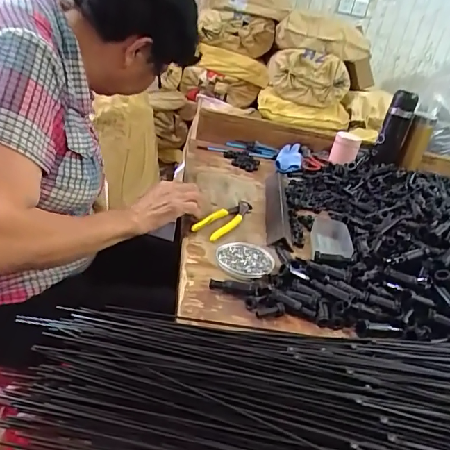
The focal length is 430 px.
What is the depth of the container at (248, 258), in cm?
69.4
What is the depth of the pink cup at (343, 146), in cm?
113.0
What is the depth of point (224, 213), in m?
0.799
